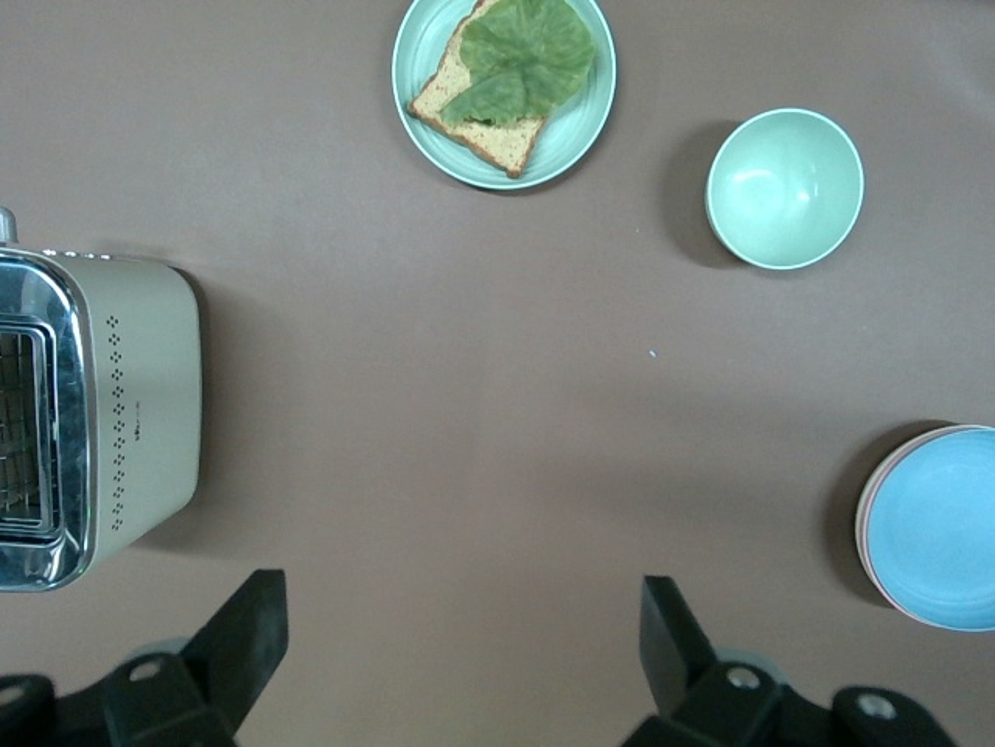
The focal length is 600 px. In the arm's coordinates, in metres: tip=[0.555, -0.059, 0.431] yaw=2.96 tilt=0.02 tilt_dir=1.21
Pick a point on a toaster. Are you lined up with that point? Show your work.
Toaster: pixel (98, 327)
Where the gripper would land: (494, 396)
Offset right in the picture ≈ -0.280 m
Offset up in the picture ≈ 0.077 m
Picture right, in the arm's axes = (cos(yaw), sin(yaw)) = (cos(2.96), sin(2.96)) = (-0.984, 0.181)
Picture up, in the arm's axes = (-sin(yaw), cos(yaw)) = (-0.181, -0.984)
Move = offset right × picture right + offset up × picture up = -0.280 × (-0.984, 0.181) + 0.077 × (-0.181, -0.984) = (0.262, -0.126) m
Target = tip + move = (0.555, -0.059) + (0.262, -0.126) = (0.817, -0.185) m
Distance to move = √(0.262² + (-0.126)²) = 0.291 m
Lined up (within 0.02 m)? 0.291 ≥ 0.02, so no
